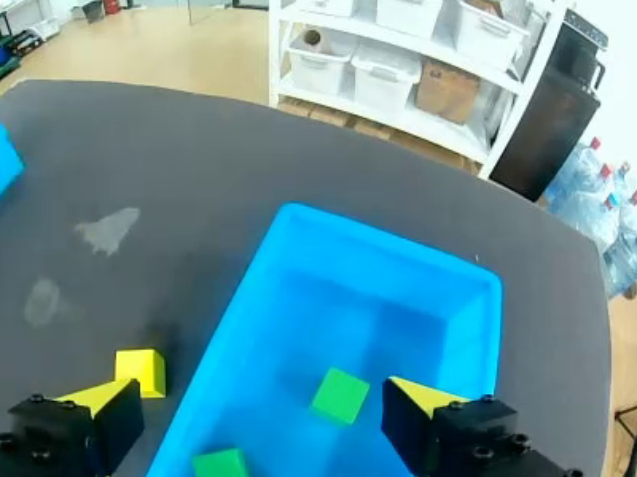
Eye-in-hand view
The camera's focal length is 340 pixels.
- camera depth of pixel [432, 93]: 1.4 m
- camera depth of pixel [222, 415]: 0.2 m
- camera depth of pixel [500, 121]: 1.4 m
